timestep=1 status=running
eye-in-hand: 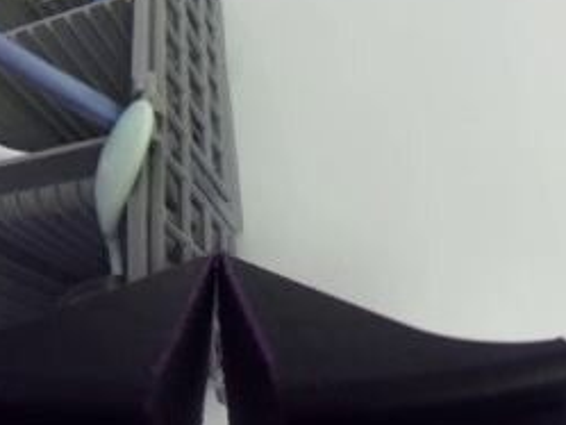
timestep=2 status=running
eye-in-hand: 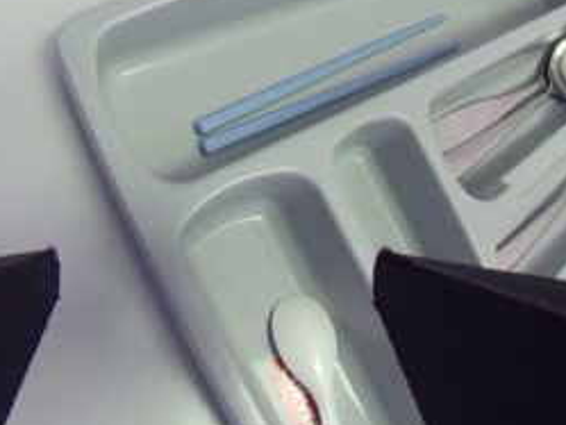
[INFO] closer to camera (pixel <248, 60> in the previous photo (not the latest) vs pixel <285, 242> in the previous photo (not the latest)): pixel <285, 242> in the previous photo (not the latest)
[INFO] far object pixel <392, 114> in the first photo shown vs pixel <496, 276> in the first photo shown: pixel <392, 114> in the first photo shown
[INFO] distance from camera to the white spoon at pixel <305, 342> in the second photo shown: 8.6 inches
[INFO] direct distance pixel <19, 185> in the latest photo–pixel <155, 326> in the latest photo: 3.2 inches
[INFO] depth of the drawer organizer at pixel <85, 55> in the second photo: 7.2 inches
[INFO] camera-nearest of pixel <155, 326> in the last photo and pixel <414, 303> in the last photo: pixel <414, 303> in the last photo
